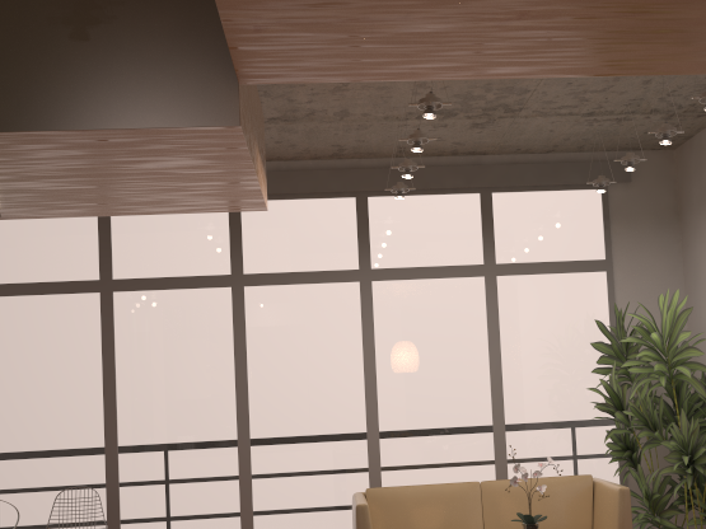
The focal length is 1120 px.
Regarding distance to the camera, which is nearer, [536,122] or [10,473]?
[536,122]

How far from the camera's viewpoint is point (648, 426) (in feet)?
25.0

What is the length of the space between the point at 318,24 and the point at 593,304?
5634mm

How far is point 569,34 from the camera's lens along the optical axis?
13.8ft

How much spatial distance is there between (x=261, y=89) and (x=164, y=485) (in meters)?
3.46

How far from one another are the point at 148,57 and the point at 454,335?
4832 mm

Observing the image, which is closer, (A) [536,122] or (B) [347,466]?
(A) [536,122]

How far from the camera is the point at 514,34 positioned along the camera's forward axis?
4.18 metres

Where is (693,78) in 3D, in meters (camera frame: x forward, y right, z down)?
(7.10, 2.19, -1.20)

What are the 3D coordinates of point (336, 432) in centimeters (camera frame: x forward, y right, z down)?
(895, -13, 134)

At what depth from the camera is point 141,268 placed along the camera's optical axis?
9060 mm

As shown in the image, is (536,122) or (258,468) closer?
(536,122)

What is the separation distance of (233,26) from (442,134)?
456 cm

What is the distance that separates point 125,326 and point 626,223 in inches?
163

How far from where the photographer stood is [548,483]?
772 centimetres

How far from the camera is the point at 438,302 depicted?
29.8 ft

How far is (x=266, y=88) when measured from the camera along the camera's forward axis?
277 inches

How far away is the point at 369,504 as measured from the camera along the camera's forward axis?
25.2 feet

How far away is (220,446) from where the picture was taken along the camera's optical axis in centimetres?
891

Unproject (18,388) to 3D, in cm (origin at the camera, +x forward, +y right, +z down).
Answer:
(893, -259, 97)

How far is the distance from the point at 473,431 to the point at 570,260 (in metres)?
1.62
